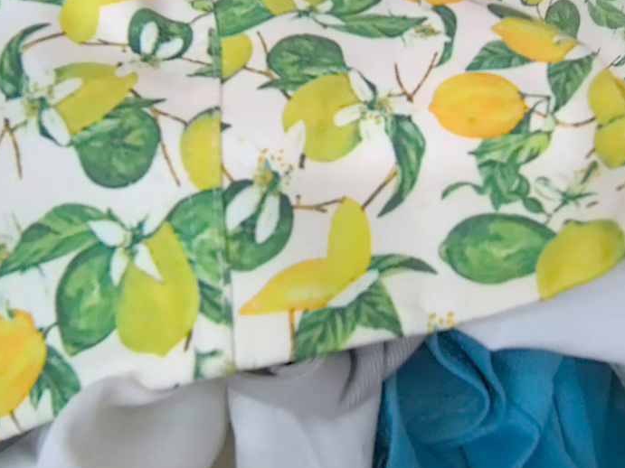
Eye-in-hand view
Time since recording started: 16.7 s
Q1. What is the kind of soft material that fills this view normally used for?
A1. It is normally used to make things like clothes and household linens.

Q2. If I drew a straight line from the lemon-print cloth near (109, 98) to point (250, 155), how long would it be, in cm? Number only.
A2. 3.7

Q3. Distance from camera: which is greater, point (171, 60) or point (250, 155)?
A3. point (171, 60)

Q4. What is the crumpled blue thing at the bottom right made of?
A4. Fabric

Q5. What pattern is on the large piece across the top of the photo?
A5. Lemons, green leaves and white blossoms

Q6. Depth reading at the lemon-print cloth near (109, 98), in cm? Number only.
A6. 14.9

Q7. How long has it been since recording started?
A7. It has been 16.7 seconds since recording started.

